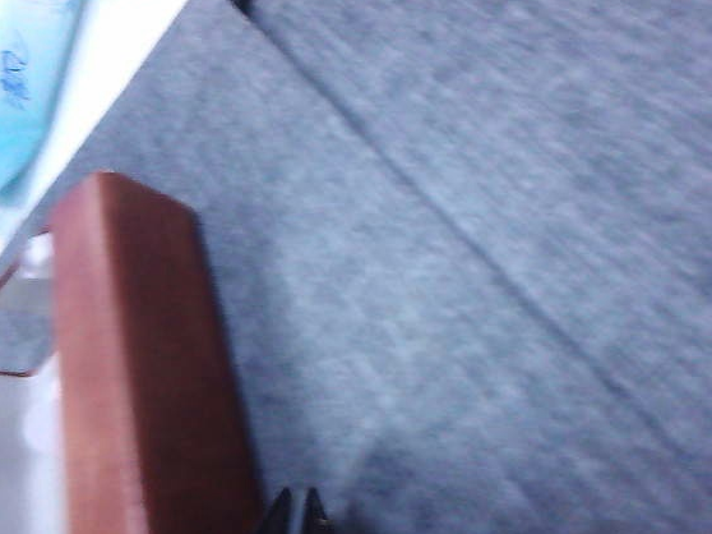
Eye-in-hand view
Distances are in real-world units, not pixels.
- d(the spot at [384, 193], the spot at [3, 219]): 250 millimeters
- the spot at [192, 449] depth estimate: 114 millimeters
- the spot at [266, 461] / the spot at [291, 506] distance: 30 millimeters
- the spot at [215, 346] distance from lens: 135 millimeters
